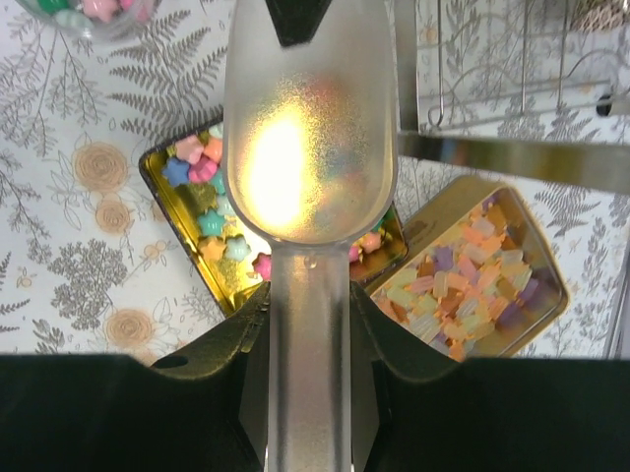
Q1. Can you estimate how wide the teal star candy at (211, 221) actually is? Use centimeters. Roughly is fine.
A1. 2

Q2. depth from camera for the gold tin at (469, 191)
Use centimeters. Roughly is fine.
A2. 37

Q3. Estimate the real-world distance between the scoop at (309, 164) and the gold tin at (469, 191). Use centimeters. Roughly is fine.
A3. 30

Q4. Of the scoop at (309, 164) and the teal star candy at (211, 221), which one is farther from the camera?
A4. teal star candy

